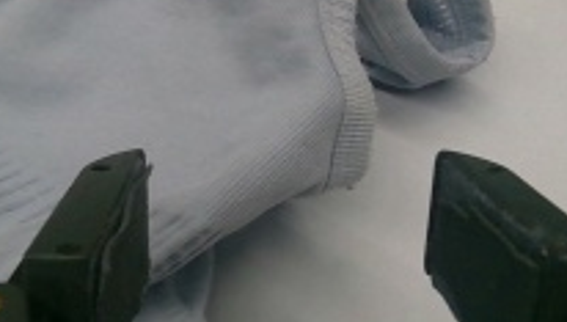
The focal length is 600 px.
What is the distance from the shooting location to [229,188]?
12.8cm

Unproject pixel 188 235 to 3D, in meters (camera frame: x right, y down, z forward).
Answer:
(-0.020, 0.015, 0.122)

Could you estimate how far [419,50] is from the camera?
19.9 cm

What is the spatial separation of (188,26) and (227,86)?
1.39 inches

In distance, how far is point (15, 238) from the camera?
0.524 feet

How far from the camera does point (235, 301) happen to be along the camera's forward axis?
164 mm

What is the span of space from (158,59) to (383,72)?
0.080m

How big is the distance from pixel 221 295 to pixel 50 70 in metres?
0.101

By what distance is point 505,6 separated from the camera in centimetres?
26.3

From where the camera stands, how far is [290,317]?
16.2 centimetres

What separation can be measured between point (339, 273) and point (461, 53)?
9.2 centimetres

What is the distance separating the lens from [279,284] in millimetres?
169

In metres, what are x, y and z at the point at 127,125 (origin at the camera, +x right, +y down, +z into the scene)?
(-0.049, -0.011, 0.183)

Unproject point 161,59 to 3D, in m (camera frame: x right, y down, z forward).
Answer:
(-0.041, -0.034, 0.199)

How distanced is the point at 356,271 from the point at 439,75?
78mm

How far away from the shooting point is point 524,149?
8.22 inches

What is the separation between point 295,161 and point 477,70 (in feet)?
0.413

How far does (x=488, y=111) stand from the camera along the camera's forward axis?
0.721 feet

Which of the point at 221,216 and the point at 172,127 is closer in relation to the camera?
the point at 221,216
